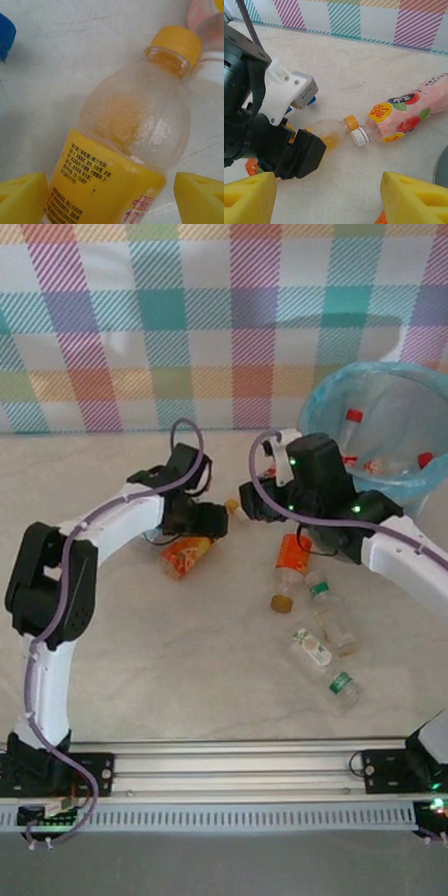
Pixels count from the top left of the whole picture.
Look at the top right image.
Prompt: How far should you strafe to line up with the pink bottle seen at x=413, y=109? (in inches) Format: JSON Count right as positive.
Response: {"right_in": 5.5}

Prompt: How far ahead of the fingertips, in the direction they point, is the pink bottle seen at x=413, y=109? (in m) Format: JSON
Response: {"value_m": 0.199}

